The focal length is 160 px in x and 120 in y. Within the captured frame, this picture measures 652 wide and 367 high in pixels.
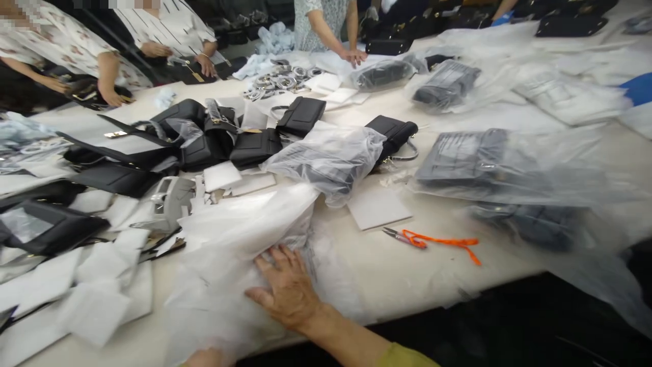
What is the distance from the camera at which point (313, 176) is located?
40.4 centimetres

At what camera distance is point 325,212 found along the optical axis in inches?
17.52

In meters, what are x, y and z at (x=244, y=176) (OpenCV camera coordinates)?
(-0.264, -0.004, 0.539)

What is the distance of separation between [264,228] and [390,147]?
0.443 metres

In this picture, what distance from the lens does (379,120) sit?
1.752 feet

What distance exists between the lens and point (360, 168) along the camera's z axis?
1.303ft

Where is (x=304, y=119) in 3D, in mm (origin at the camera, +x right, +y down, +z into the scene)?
(-66, -298, 607)

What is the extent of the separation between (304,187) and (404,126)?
1.303 ft

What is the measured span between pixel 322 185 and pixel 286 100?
627mm

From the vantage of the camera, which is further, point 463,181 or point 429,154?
point 429,154

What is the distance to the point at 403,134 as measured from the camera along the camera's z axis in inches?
19.08

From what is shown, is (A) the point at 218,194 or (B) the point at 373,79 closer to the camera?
(A) the point at 218,194

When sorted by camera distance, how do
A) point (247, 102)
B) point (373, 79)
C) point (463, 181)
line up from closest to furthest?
point (463, 181) → point (247, 102) → point (373, 79)

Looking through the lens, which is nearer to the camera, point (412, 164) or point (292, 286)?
point (292, 286)

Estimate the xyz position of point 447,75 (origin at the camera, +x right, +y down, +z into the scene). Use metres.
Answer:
(0.463, -0.494, 0.574)

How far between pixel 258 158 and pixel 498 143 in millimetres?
624

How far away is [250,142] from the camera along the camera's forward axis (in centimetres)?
51.1

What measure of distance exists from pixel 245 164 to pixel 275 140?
0.180 meters

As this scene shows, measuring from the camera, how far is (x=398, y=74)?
73.2 cm

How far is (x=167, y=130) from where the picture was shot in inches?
23.36

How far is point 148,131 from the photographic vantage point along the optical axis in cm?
63.1

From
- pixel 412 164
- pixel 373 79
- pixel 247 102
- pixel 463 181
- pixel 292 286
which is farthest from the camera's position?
pixel 373 79

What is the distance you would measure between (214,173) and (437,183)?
0.680m
